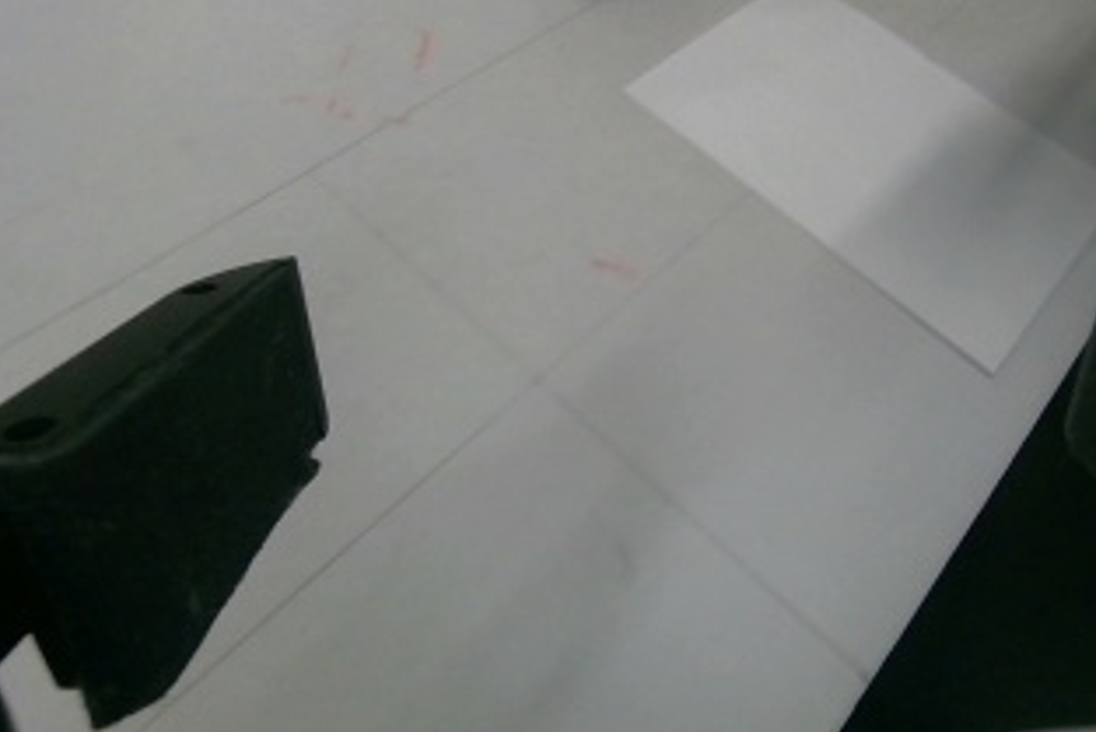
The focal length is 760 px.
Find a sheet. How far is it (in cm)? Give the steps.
Pixel: (873, 159)
Edges: (707, 32), (1058, 281)
Span in pixels = √((1058 − 707)² + (281 − 32)²) = 430 px
Actual span ≈ 14.6 cm
Distance from the camera = focal length × actual span ÷ span in pixels = 760 × 14.6 ÷ 430 = 25.8 cm
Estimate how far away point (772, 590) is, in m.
0.179
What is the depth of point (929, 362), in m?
0.219
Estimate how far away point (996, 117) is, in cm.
27.5
